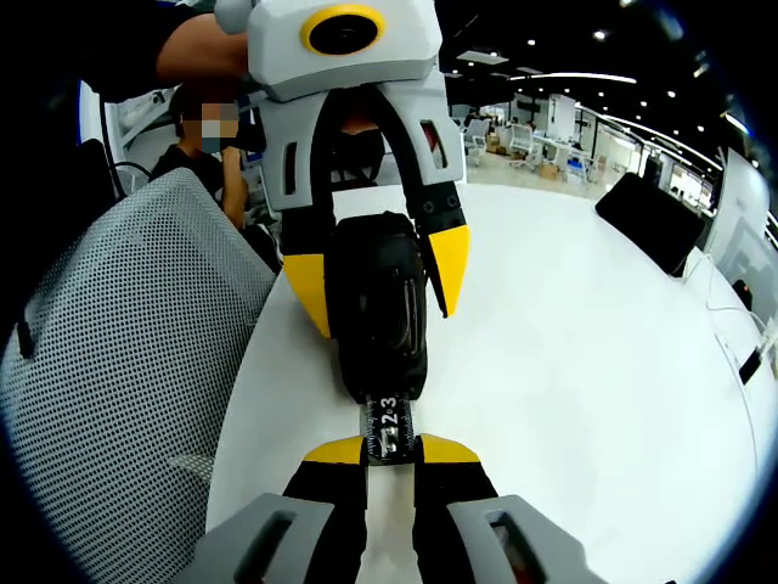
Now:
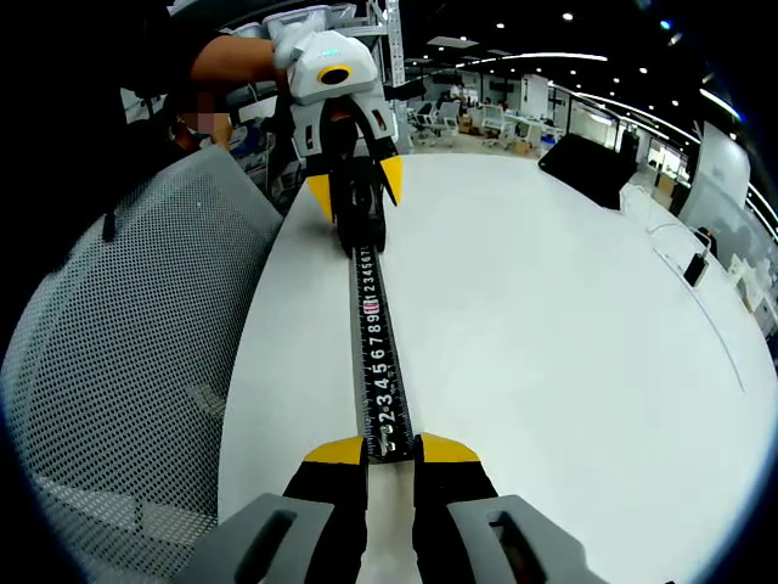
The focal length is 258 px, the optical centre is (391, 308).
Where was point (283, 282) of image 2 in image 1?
[257, 427]
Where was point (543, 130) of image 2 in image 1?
[570, 153]
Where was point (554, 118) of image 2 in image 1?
[581, 141]
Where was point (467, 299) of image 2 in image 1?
hidden
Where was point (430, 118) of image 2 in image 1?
hidden
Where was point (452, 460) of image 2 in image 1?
on the gripper
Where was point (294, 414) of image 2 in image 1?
out of view
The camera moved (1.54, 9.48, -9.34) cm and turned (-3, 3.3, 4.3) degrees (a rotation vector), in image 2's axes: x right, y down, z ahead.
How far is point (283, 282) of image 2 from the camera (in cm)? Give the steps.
In image 1: (257, 427)
Lens distortion: too large to triangulate
Depth: about 22.1 cm
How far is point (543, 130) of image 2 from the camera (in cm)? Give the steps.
In image 1: (570, 153)
Lens distortion: too large to triangulate
Depth: about 301.6 cm
